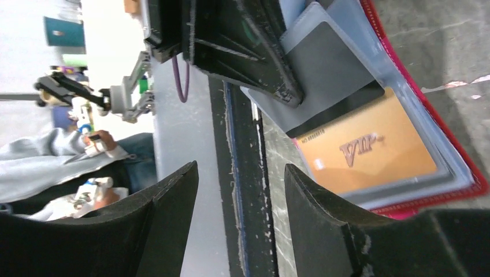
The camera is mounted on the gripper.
Suppose you trimmed away the right half of the picture. Would most of the dark card @ (341, 112) remain?
Answer:
no
In the camera's view, shifting the gripper which way, left or right, would widen the sideways gap to the tan card @ (370, 156)?
Answer:
left
Seen from the wrist camera, should the robot steer its gripper right or left to approach the dark card @ (341, 112)?
Answer:
right
